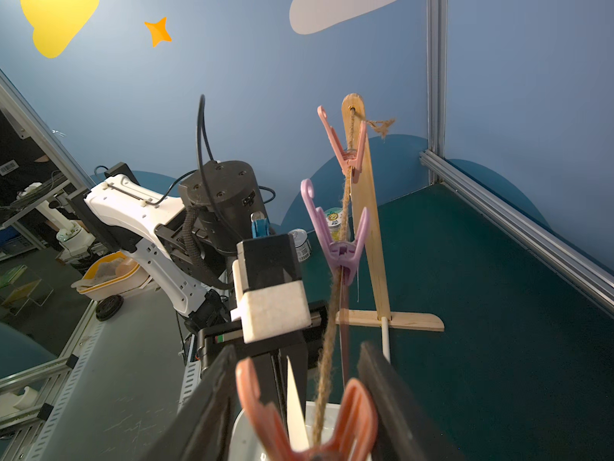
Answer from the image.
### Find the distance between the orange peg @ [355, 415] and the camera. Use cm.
8.7

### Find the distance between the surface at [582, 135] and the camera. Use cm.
44.8

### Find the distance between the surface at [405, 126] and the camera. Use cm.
78.8

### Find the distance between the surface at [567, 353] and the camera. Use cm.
48.1

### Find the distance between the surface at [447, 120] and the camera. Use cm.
75.3

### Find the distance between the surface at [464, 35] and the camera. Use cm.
59.3

